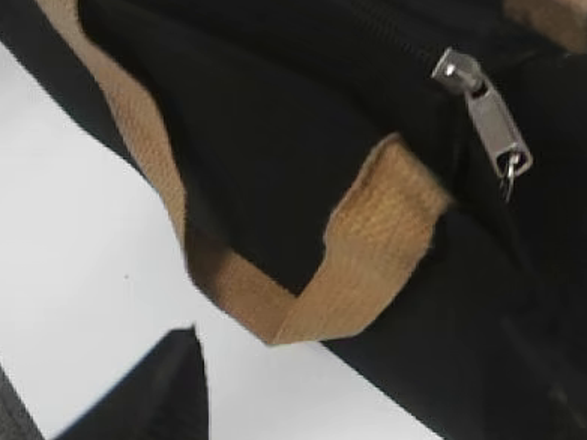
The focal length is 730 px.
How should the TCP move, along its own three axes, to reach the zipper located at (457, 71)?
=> right 0.026 m, up 0.038 m, forward 0.064 m
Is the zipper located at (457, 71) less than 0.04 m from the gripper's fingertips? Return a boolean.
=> false
